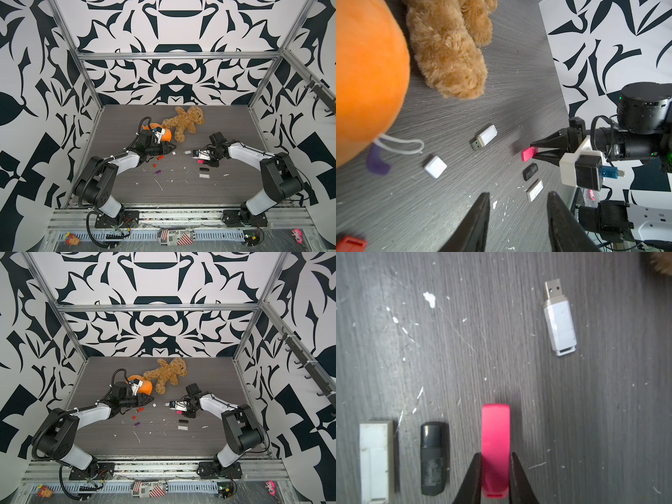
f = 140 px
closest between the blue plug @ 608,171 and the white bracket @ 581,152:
the blue plug
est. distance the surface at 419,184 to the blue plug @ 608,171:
8.3 inches
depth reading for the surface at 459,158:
7.7 inches
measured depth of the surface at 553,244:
3.2 inches
